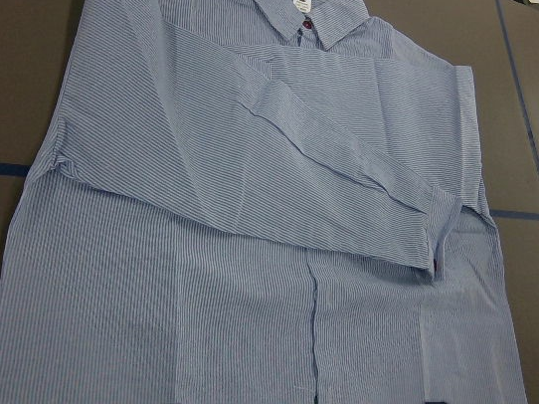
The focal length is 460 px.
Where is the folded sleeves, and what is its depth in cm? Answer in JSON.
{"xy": [280, 174], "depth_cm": 47.3}
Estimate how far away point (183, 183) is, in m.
0.42
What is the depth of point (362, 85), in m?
0.58
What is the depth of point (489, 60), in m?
0.73
